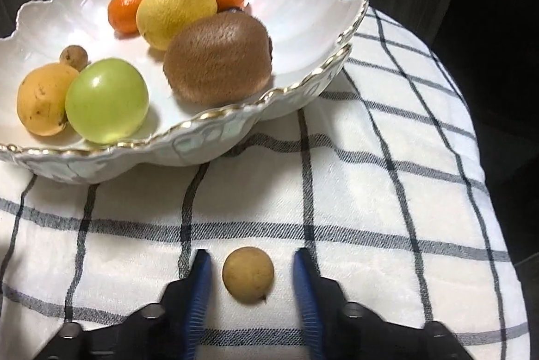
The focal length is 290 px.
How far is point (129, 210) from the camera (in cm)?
14.4
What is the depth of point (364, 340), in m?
0.065
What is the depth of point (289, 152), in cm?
16.3
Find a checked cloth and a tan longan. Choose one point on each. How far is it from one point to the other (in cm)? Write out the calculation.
Checked cloth: at (386, 187), depth ≈ 15.2 cm
Tan longan: at (248, 274), depth ≈ 11.2 cm
Difference across the image ≈ 8.6 cm
Depth difference = 15.2 − 11.2 = 4.0 cm
Straight-line distance = √(difference across the image² + depth difference²) = √(8.6² + 4.0²) = 9.5 cm
